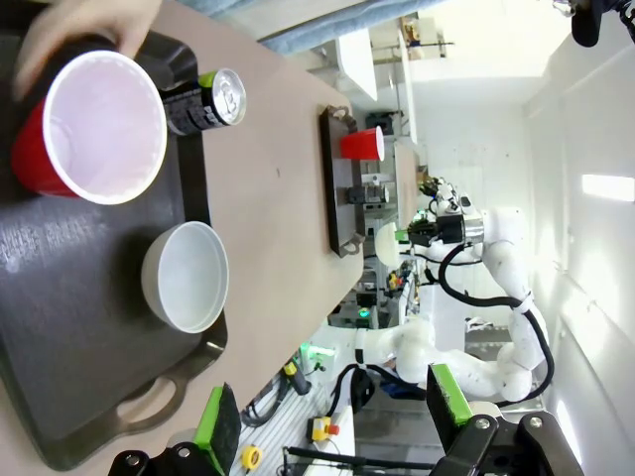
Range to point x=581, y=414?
The photo places point x=581, y=414 at a depth of 267 cm.
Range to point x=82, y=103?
The photo places point x=82, y=103 at a depth of 21 cm.
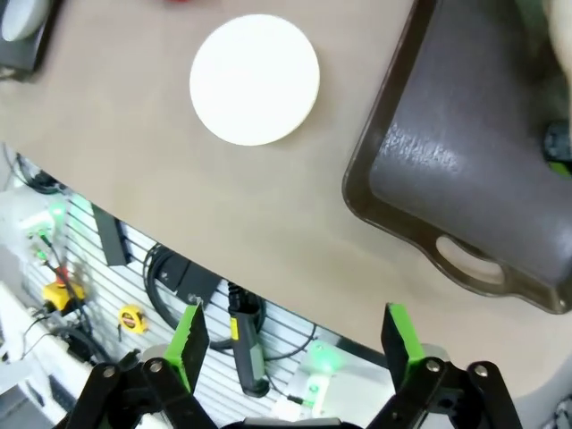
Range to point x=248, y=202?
The photo places point x=248, y=202 at a depth of 33 cm.
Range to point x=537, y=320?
The photo places point x=537, y=320 at a depth of 28 cm.
